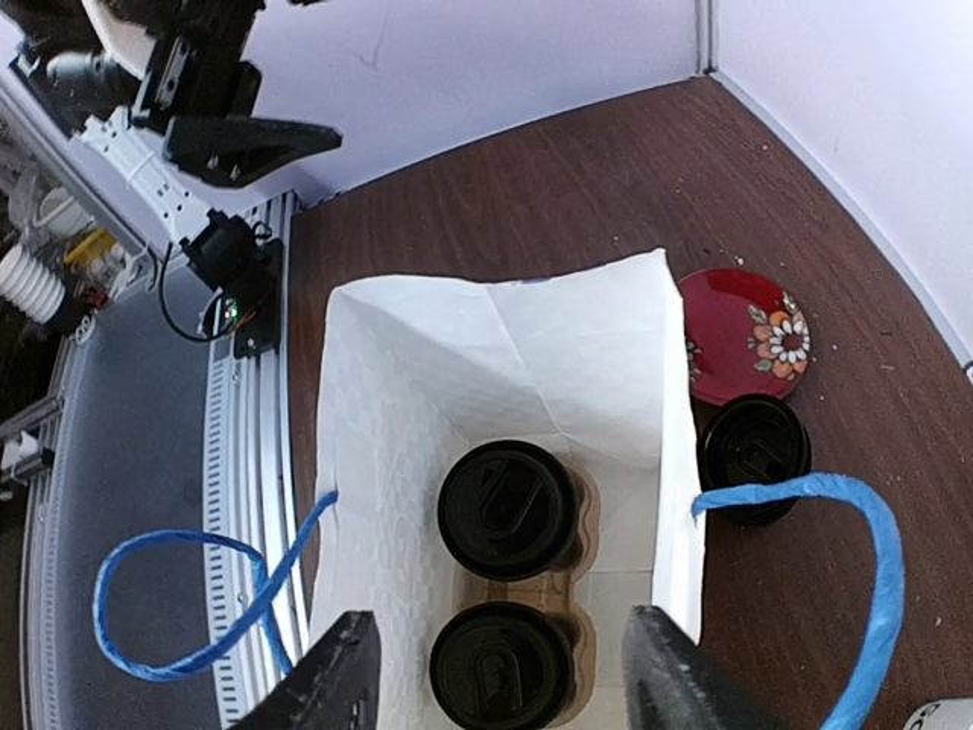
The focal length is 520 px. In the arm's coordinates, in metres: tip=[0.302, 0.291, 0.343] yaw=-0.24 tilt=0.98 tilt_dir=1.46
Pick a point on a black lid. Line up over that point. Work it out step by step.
Black lid: at (502, 669)
Going straight down, the gripper lands at: (574, 642)
Gap right in the picture ≈ -0.042 m
Gap up in the picture ≈ -0.015 m
Picture right, in the arm's axes = (cos(yaw), sin(yaw)) = (cos(-0.24), sin(-0.24)) = (0.971, -0.238)
Picture up, in the arm's axes = (-sin(yaw), cos(yaw)) = (0.238, 0.971)
Move = gap right × picture right + gap up × picture up = -0.042 × (0.971, -0.238) + (-0.015) × (0.238, 0.971) = (-0.044, -0.005) m
Goal = tip + move = (0.302, 0.291) + (-0.044, -0.005) = (0.258, 0.286) m
Distance to move = √((-0.044)² + (-0.005)²) = 0.044 m
Lined up already (within 0.02 m)? 0.044 ≥ 0.02, so no
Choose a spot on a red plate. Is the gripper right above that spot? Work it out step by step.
Red plate: at (748, 335)
Going straight down, the gripper lands at: (574, 642)
Gap right in the picture ≈ 0.184 m
Gap up in the picture ≈ 0.257 m
Picture right, in the arm's axes = (cos(yaw), sin(yaw)) = (cos(-0.24), sin(-0.24)) = (0.971, -0.238)
Picture up, in the arm's axes = (-sin(yaw), cos(yaw)) = (0.238, 0.971)
Move = gap right × picture right + gap up × picture up = 0.184 × (0.971, -0.238) + 0.257 × (0.238, 0.971) = (0.240, 0.206) m
Goal = tip + move = (0.302, 0.291) + (0.240, 0.206) = (0.542, 0.497) m
Distance to move = √(0.240² + 0.206²) = 0.316 m
Lined up (within 0.02 m)? 0.316 ≥ 0.02, so no
